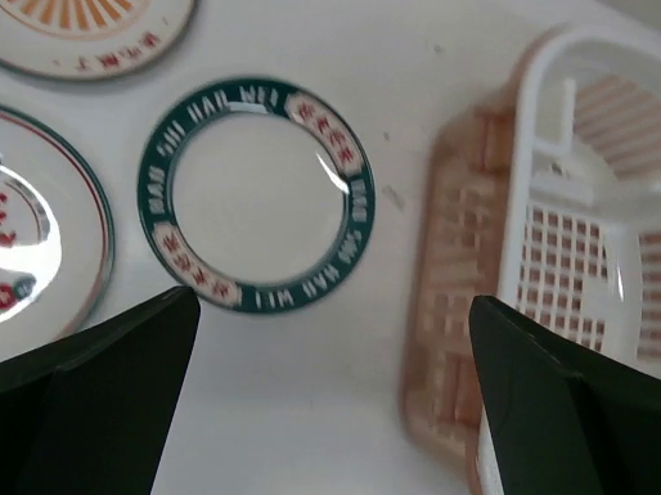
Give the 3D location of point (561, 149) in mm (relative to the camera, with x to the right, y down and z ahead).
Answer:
(201, -85, 430)

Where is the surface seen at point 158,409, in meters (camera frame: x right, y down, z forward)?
(-0.042, 0.040, 0.125)

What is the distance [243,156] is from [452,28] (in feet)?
0.89

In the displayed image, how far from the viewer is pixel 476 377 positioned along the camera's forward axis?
0.33 m

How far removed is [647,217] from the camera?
1.777ft

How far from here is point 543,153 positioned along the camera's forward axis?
1.402ft

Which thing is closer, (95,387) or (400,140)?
(95,387)

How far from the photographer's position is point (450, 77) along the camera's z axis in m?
0.52

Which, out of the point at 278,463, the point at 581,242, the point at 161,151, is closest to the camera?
the point at 161,151

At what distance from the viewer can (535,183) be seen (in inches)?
20.00

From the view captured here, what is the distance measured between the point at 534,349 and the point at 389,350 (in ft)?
1.27

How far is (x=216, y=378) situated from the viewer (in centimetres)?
41.8

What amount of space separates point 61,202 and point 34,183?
0.02 meters

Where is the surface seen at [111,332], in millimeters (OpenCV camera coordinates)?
(-46, 18, 107)

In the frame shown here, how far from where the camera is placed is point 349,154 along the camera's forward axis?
456mm

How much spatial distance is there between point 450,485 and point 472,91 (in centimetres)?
40.4

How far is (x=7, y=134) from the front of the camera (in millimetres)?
364

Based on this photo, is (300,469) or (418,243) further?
(418,243)

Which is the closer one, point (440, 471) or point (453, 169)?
point (453, 169)

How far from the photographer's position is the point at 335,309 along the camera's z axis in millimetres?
459

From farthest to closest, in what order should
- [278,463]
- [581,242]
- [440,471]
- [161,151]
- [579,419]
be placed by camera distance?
[581,242] > [440,471] > [278,463] > [161,151] > [579,419]

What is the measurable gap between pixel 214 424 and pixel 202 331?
7.7 centimetres

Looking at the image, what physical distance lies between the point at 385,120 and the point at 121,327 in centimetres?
41.7
